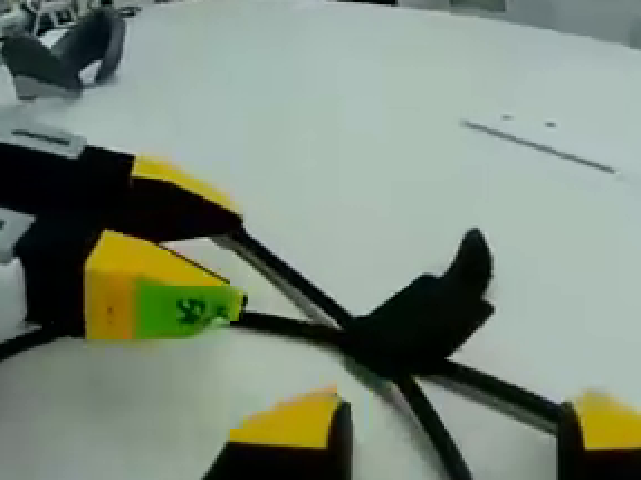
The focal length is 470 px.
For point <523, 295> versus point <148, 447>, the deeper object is point <523, 295>.
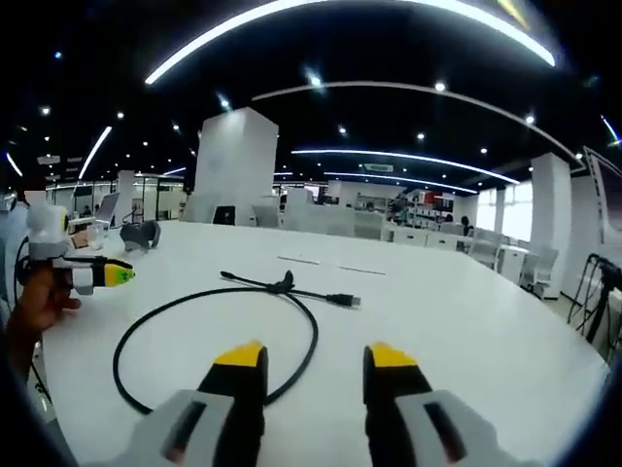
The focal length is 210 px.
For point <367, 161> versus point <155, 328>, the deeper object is point <367, 161>.
